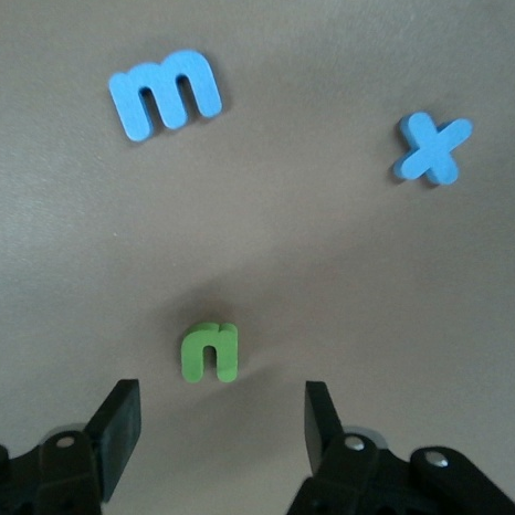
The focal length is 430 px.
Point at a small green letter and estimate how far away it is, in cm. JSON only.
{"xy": [220, 337], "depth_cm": 17.5}
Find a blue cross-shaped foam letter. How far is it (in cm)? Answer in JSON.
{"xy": [432, 144], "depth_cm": 15.7}
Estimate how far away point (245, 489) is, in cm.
20.4
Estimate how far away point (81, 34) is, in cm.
15.2
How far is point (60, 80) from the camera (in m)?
0.155
